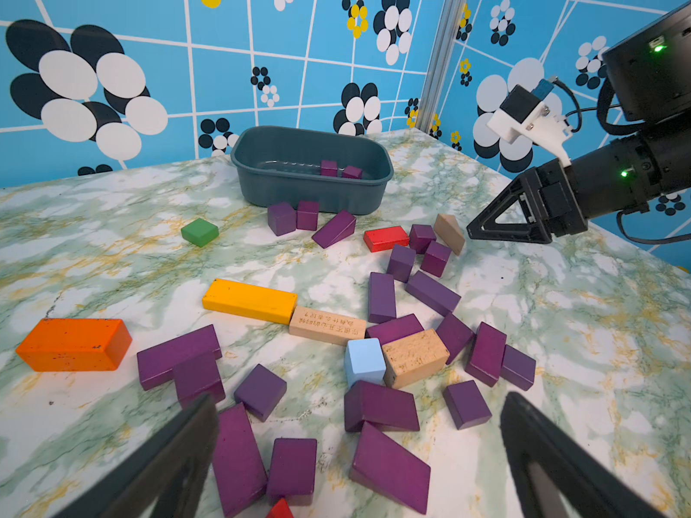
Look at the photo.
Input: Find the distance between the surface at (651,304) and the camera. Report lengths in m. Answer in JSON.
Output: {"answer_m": 0.405}
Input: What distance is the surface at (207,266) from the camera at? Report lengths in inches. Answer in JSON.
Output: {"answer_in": 13.8}
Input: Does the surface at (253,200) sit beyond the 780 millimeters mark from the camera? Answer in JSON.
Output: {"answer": false}
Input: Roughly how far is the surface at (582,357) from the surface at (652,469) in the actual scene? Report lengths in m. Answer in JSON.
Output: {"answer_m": 0.099}
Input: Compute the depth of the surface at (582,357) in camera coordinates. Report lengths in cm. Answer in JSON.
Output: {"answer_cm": 32.5}
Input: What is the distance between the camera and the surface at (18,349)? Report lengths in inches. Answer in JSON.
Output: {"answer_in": 9.0}
